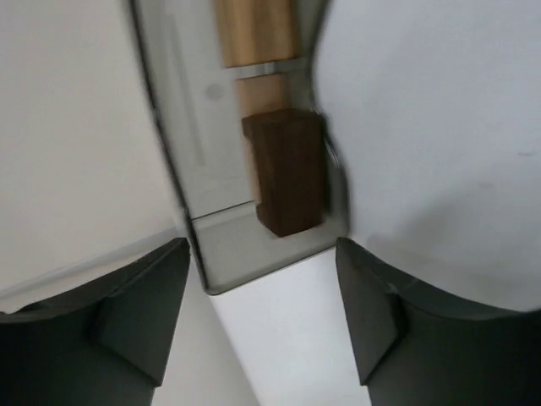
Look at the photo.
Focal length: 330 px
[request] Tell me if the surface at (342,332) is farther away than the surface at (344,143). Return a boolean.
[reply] true
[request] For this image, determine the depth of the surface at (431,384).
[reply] approximately 66 mm
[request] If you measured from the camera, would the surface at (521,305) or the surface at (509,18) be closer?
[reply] the surface at (509,18)
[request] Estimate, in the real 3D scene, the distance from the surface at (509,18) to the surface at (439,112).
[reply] approximately 31 mm
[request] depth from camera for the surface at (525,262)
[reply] approximately 101 mm
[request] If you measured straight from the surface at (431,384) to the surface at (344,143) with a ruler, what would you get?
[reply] approximately 114 mm
